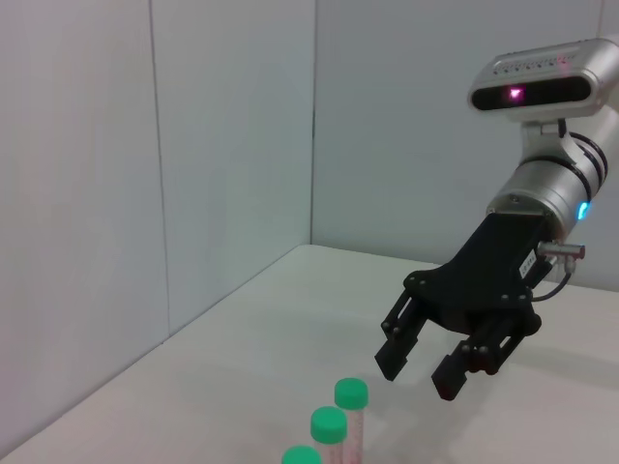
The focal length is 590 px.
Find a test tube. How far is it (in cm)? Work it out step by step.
Position in the image: (327, 420)
Edges: (311, 435), (345, 435)
Apparent span = 345 - 311 = 34 px
Physical span ≈ 1.8 cm
Distance from the camera = focal length · physical span / apparent span = 590 · 1.8 / 34 = 31.2 cm
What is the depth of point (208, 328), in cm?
67.3
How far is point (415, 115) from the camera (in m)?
0.848
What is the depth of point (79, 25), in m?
0.457
